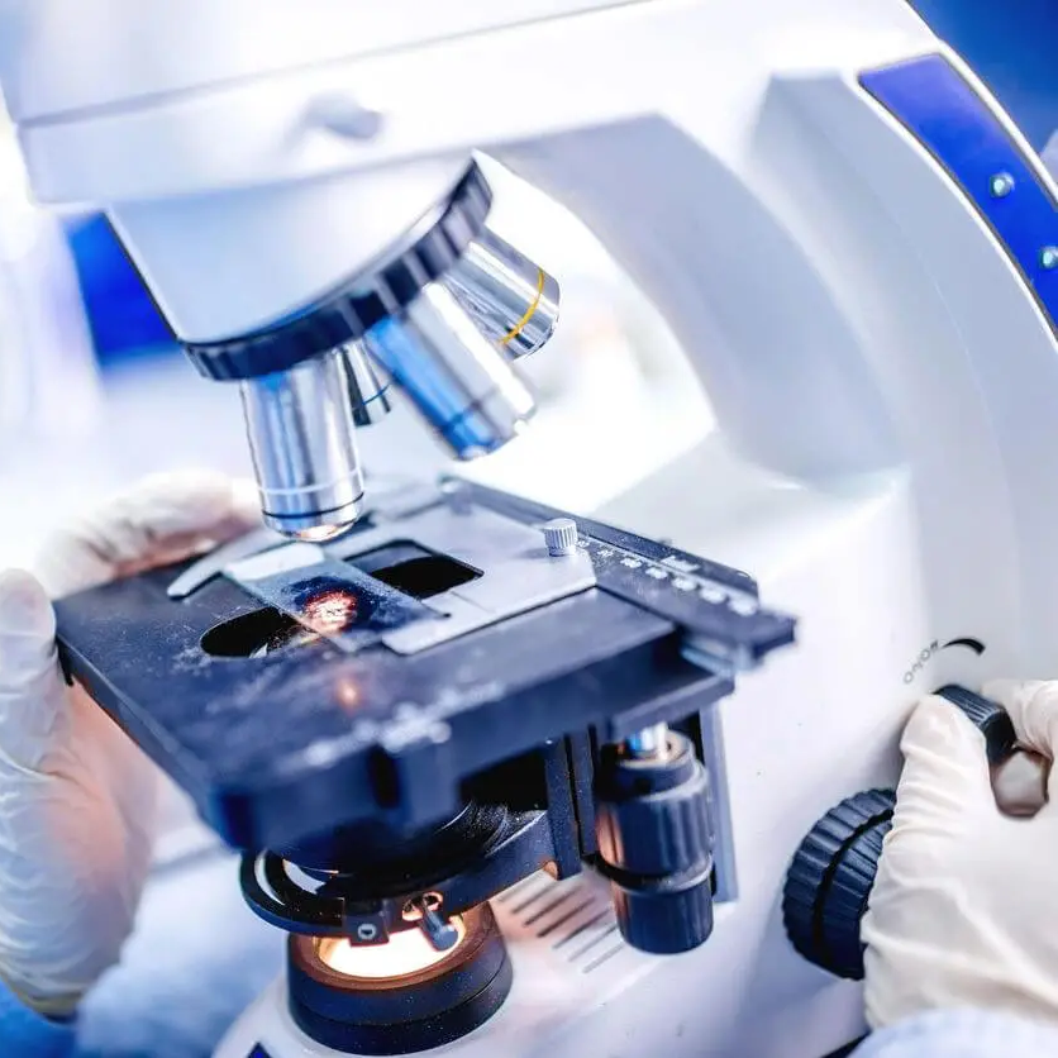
- the white latex glove at [65, 751] depth estimate: 510 millimeters
- the knurled adjustment knob at [657, 846] aperture needed: 23 millimeters
- depth of the knurled adjustment knob at [657, 846]: 387 millimeters
- the knurled adjustment knob at [657, 846] len: 41 millimeters
